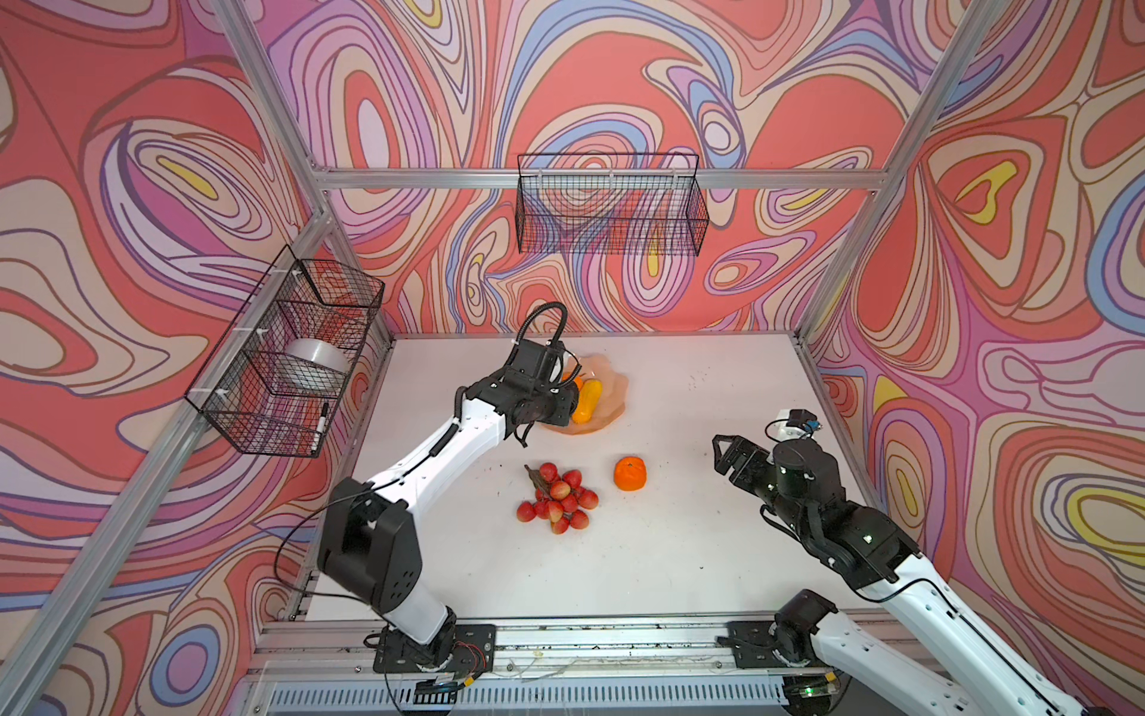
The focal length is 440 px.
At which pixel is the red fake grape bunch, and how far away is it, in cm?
(560, 499), 86.4 cm
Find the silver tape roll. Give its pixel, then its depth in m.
(310, 357), 0.754 m
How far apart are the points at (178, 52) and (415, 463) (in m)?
0.703
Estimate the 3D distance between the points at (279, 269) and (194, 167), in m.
0.202
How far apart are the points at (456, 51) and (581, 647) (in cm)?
107.4
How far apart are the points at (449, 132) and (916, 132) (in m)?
0.912
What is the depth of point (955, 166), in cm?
78.9
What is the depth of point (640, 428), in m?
1.049
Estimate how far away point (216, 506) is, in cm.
68.2
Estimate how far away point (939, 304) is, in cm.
80.4
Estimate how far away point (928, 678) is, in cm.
52.9
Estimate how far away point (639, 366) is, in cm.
117.6
